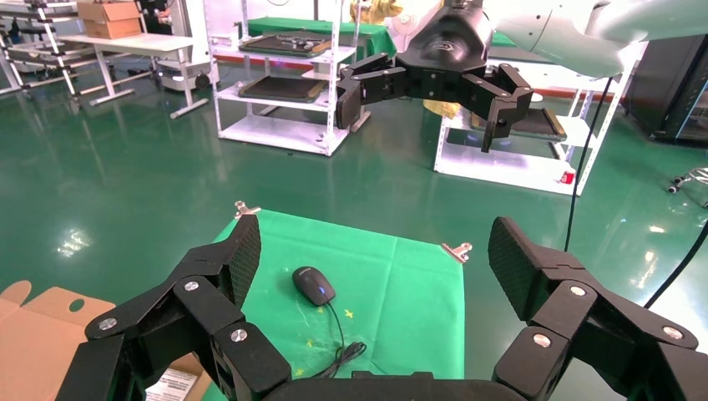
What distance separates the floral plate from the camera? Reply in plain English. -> I can't spot any floral plate.
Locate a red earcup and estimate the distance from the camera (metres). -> I can't see the red earcup here.
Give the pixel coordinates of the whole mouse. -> [313, 286]
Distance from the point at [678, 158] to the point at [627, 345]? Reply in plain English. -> ~4.07 m
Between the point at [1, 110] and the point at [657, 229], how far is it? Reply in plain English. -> Roughly 5.33 m.
